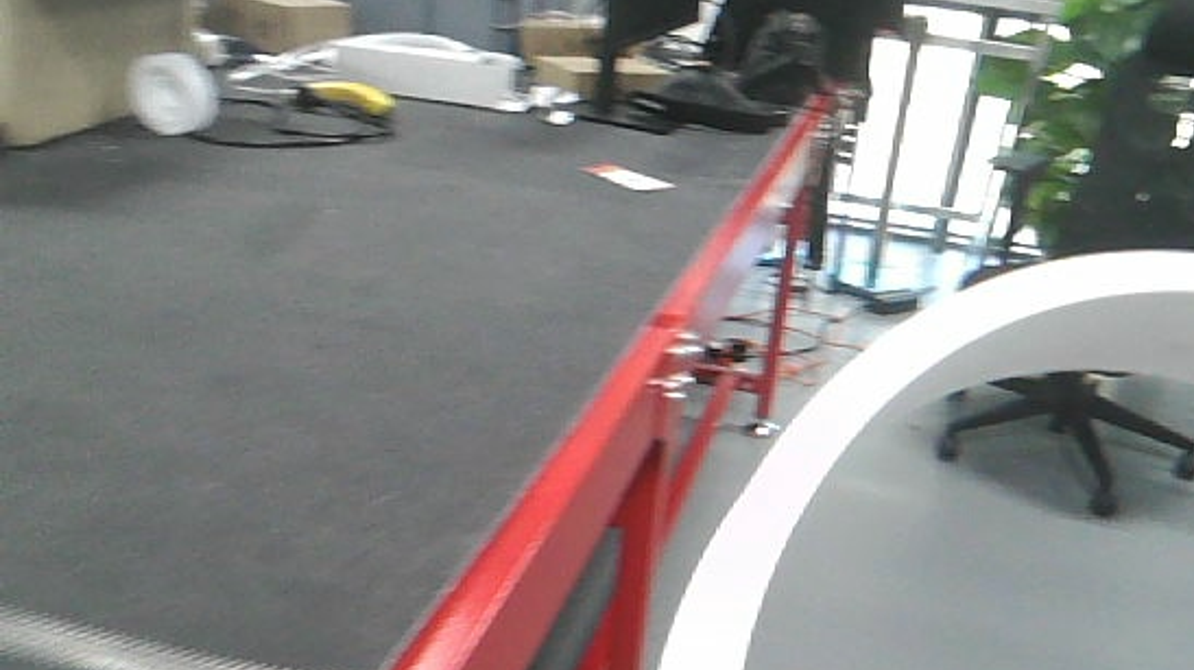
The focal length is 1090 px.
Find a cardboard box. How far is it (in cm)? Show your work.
Location: (278, 20)
Edge pixels: (239, 21), (352, 21)
Size in pixels = 352 - 239 = 113 px
Real size ≈ 19.2 cm
Distance from the camera = focal length × real size / size in pixels = 1090 × 19.2 / 113 = 185.2 cm
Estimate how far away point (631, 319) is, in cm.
111.1
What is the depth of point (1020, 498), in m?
2.366
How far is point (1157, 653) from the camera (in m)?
1.927
